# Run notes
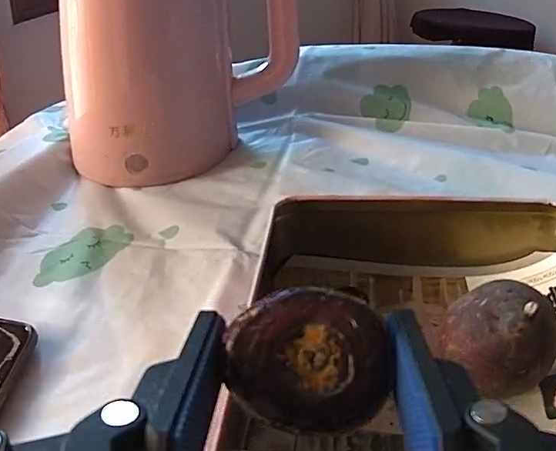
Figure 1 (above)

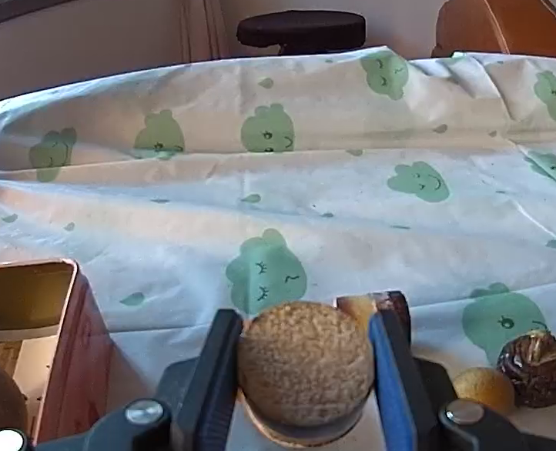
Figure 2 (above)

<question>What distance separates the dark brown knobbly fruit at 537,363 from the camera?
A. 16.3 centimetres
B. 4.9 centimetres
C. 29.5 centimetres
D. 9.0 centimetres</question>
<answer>A. 16.3 centimetres</answer>
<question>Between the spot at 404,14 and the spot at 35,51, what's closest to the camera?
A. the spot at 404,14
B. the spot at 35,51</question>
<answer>B. the spot at 35,51</answer>
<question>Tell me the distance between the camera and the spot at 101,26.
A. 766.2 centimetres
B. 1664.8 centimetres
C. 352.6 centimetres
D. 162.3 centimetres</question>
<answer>D. 162.3 centimetres</answer>
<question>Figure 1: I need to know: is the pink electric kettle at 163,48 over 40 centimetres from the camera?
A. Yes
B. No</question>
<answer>B. No</answer>
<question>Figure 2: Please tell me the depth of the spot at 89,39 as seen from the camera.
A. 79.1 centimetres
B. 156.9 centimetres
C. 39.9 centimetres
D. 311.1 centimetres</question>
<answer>B. 156.9 centimetres</answer>
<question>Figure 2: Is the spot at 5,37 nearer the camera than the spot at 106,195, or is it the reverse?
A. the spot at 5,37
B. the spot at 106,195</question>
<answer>B. the spot at 106,195</answer>
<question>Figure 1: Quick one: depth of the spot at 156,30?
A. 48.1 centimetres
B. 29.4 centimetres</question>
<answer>B. 29.4 centimetres</answer>
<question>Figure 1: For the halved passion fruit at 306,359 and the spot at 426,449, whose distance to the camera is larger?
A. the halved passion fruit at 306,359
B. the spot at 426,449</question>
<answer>A. the halved passion fruit at 306,359</answer>
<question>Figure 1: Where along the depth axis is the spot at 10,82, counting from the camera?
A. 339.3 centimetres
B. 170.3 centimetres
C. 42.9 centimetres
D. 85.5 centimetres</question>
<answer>D. 85.5 centimetres</answer>
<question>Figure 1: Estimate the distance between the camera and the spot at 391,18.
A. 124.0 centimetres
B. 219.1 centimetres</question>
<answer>B. 219.1 centimetres</answer>
